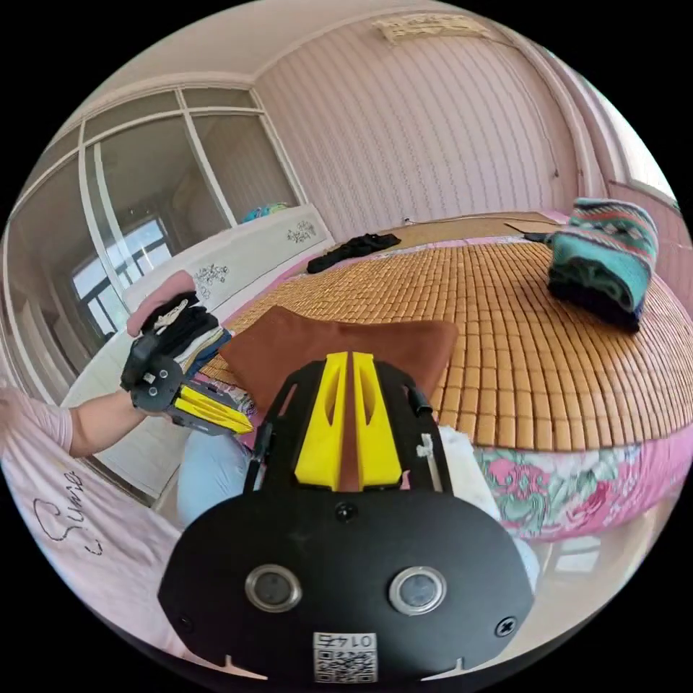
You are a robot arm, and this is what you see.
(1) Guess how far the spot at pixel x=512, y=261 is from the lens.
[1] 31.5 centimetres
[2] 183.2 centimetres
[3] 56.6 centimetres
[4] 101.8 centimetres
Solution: 3
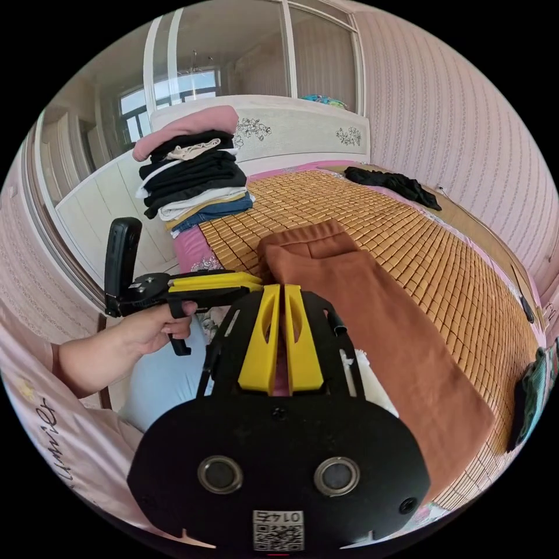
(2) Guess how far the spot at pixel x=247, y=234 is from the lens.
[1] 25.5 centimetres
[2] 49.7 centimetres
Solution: 2
